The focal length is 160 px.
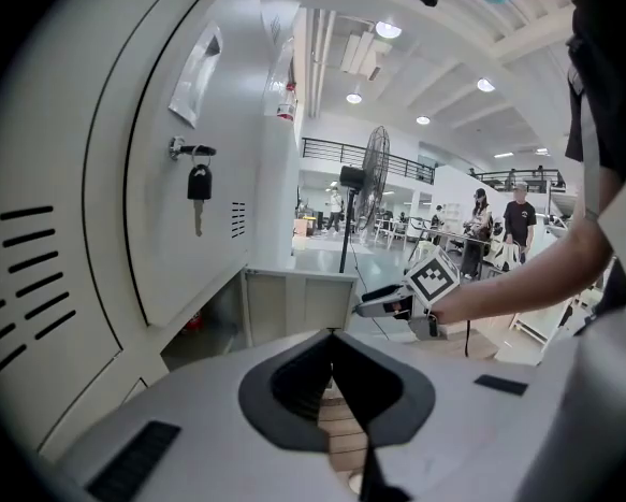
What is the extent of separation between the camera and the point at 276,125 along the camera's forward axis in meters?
0.348

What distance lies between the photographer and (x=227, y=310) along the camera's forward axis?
41.5 cm

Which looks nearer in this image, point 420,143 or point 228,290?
point 228,290

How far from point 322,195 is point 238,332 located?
5.375 meters

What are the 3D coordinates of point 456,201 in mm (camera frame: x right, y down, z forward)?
(5104, -1806, 4401)

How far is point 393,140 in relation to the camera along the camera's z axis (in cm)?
466.9

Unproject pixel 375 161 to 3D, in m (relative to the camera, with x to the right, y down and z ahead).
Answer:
(0.376, -0.556, 0.883)

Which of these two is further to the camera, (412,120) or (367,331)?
(412,120)

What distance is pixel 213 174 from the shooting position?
17.2 centimetres

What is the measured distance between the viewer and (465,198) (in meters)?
4.138

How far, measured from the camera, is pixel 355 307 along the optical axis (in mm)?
317

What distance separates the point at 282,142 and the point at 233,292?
1.307ft

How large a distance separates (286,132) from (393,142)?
6.314 m

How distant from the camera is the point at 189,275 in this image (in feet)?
0.477

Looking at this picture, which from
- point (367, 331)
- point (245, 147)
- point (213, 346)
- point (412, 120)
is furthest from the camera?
point (412, 120)

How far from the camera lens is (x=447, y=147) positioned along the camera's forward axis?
4.318 m

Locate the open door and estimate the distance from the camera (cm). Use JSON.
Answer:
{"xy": [296, 301], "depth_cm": 35.8}

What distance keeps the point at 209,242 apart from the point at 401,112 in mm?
6700
